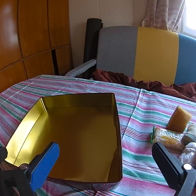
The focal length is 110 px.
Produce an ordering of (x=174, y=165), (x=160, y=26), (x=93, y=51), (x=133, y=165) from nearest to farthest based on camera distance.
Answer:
(x=174, y=165) < (x=133, y=165) < (x=160, y=26) < (x=93, y=51)

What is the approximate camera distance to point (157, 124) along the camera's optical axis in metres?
0.304

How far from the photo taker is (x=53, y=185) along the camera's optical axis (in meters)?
0.170

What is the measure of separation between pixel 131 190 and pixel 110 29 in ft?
3.837

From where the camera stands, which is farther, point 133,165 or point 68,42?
point 68,42

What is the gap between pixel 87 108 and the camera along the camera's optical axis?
0.393 m

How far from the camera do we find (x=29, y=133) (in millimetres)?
303

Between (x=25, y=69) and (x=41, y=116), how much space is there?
758 mm

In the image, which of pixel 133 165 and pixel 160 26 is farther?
pixel 160 26

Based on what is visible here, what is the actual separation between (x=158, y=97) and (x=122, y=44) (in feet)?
2.326

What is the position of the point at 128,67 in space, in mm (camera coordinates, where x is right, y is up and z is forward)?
(276, 279, 975)

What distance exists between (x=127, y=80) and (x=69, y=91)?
1.015 ft

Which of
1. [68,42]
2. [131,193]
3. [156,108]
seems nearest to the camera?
[131,193]

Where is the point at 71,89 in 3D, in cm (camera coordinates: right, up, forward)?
(-13.0, 4.4, 53.9)

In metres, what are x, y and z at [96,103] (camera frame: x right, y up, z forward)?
(-0.005, -0.018, 0.390)

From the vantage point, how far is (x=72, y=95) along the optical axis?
0.385m

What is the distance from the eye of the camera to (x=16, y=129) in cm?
24.9

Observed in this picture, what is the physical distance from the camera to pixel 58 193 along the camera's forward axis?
0.504 ft

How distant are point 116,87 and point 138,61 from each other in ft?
1.830

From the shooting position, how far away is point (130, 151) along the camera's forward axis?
0.791 ft

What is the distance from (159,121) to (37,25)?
124.8cm

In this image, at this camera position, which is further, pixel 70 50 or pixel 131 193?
pixel 70 50

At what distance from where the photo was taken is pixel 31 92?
563 mm
